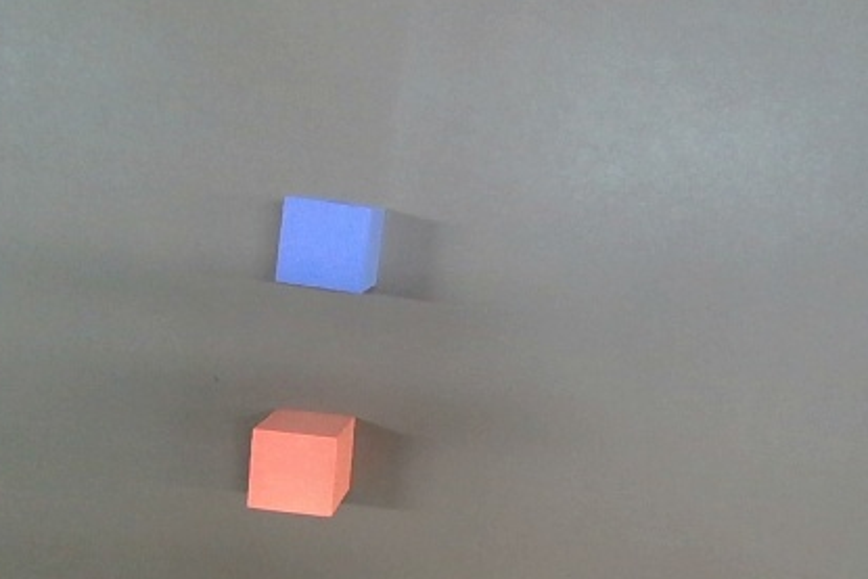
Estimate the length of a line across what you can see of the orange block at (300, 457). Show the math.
Real size ≈ 7.6 cm
Edges: (297, 514), (304, 411)
Size in pixels = √((304 - 297)² + (514 - 411)²) = 103 px
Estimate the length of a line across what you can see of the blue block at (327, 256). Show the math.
Real size ≈ 5.9 cm
Edges: (324, 287), (335, 202)
Size in pixels = √((335 - 324)² + (287 - 202)²) = 86 px
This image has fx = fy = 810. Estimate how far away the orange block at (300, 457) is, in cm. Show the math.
Distance from the camera = focal length · real size / size in pixels = 810 · 7.6 / 103 = 59.8 cm
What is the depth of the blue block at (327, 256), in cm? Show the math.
Distance from the camera = focal length · real size / size in pixels = 810 · 5.9 / 86 = 55.6 cm
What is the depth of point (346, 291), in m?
0.569
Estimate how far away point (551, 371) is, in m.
0.637
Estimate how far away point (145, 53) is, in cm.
59.7
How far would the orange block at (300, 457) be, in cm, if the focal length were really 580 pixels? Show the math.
Distance from the camera = focal length · real size / size in pixels = 580 · 7.6 / 103 = 42.8 cm
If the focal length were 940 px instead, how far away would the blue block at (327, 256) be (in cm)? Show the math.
Distance from the camera = focal length · real size / size in pixels = 940 · 5.9 / 86 = 64.5 cm
